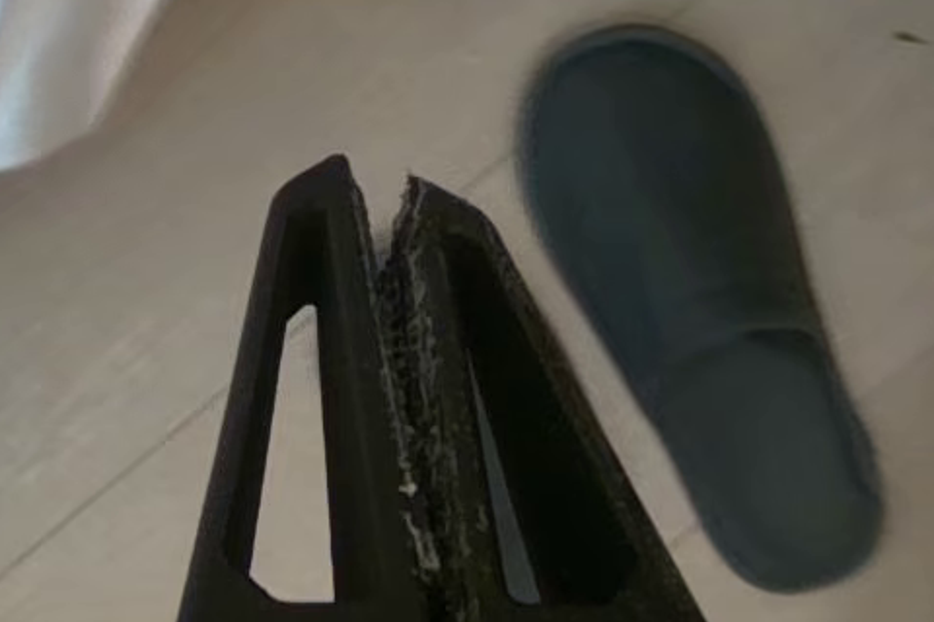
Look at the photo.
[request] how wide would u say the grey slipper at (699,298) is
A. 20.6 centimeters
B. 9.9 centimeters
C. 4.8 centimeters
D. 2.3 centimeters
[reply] B.
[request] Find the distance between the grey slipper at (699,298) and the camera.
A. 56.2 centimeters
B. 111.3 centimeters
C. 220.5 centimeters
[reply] A.
